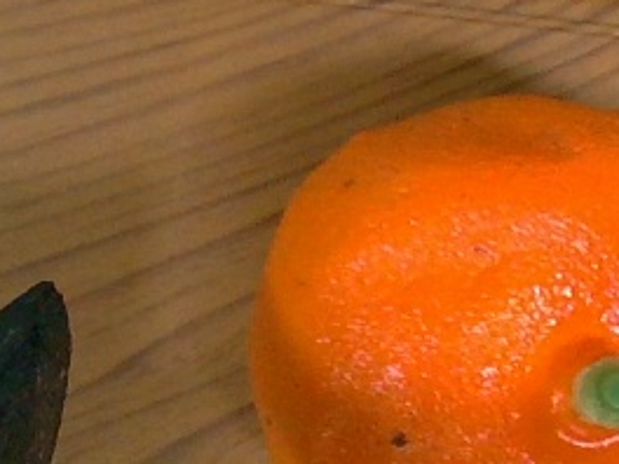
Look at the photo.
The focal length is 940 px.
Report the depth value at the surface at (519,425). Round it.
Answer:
Looks like 10 cm.
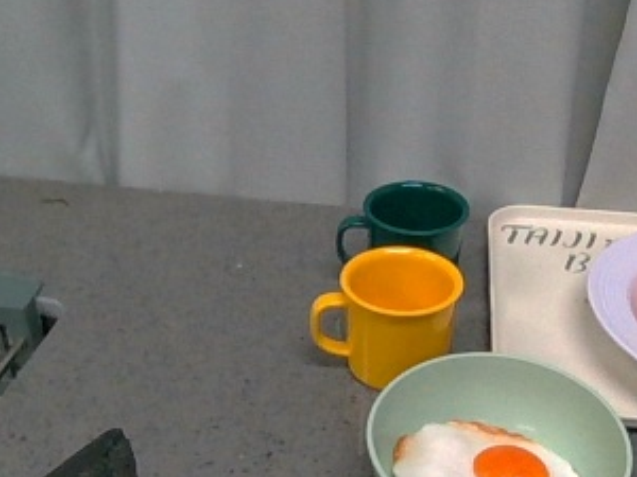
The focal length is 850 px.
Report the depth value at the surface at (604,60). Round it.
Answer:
Looks like 66 cm.
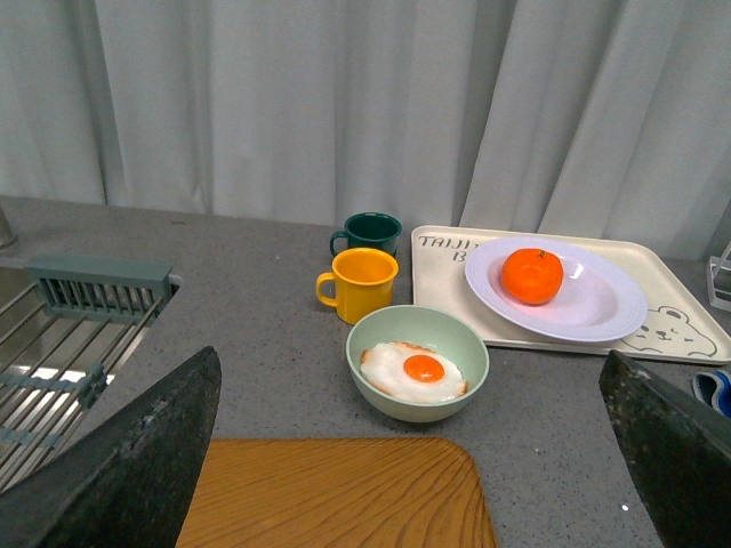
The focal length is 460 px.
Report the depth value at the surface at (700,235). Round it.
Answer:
Looks like 70 cm.
